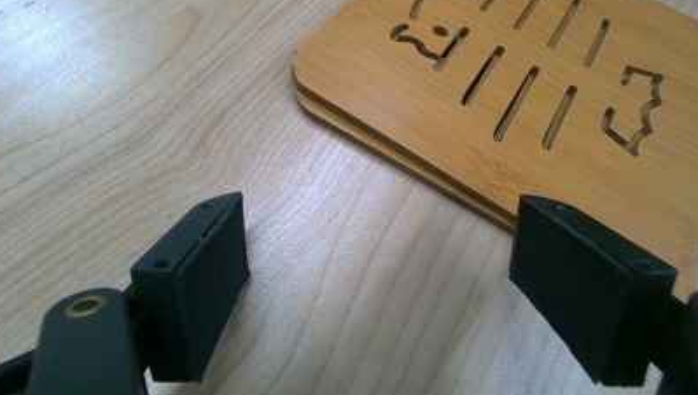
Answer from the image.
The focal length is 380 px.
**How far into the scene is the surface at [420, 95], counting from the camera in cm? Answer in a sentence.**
It's about 12.7 centimetres away.

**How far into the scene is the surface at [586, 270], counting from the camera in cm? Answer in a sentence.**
It's about 7.0 centimetres away.

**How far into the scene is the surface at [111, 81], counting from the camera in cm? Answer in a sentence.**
It's about 12.5 centimetres away.

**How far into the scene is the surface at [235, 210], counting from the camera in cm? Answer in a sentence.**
It's about 8.3 centimetres away.

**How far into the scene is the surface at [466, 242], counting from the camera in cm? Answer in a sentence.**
It's about 11.5 centimetres away.

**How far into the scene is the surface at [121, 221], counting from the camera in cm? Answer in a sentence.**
It's about 10.5 centimetres away.

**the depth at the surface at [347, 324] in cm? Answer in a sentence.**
I'd estimate 10.0 centimetres.

